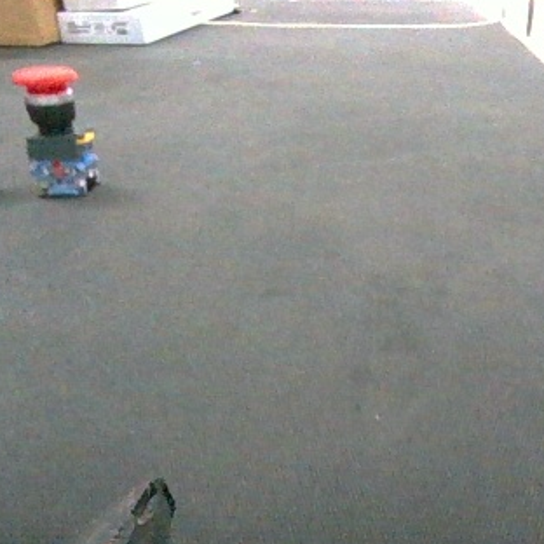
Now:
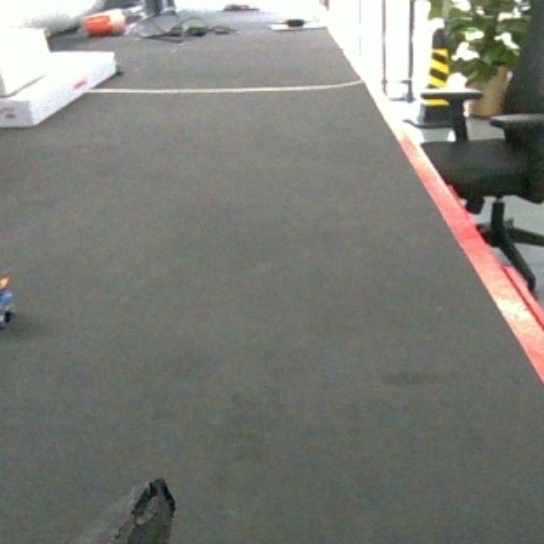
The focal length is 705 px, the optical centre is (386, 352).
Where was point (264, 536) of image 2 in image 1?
[431, 452]
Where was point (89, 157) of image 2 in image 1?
[201, 67]
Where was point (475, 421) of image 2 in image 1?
out of view
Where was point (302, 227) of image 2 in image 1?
[445, 128]
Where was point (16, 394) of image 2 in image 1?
[89, 259]
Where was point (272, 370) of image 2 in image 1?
[424, 255]
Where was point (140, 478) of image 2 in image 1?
[243, 362]
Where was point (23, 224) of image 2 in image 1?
[123, 113]
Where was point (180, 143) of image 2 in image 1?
[300, 59]
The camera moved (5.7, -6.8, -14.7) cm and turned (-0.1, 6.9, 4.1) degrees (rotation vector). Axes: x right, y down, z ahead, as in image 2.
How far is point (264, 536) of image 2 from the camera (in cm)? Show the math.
Match in image 1: (431, 452)
Lens distortion: small
With the camera's turn undone = (431, 452) rotated by (0.1, -6.9, -4.1) degrees = (353, 450)
Parallax in x = 353 - 264 = 89 px
Pixels from centre = 353 - 386 = -33 px
Depth = (focal length * move right - pixels from centre * move ahead) / parallax = (705 * 5.7 - (-33) * (-14.7)) / 89 = (4018.5 - 485.1) / 89 = 3533.4 / 89 = 39.7 cm
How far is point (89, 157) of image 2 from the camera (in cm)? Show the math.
Match in image 1: (201, 67)
Lens distortion: small
With the camera's turn undone = (201, 67) rotated by (0.1, -6.9, -4.1) degrees = (85, 71)
Parallax in y = 71 - 157 = -86 px
Pixels from centre = 71 - 352 = -281 px
Depth = (focal length * move down - pixels from centre * move ahead) / parallax = (705 * (-6.8) - (-281) * (-14.7)) / (-86) = (-4794 - 4130.7) / (-86) = -8924.7 / (-86) = 103.8 cm
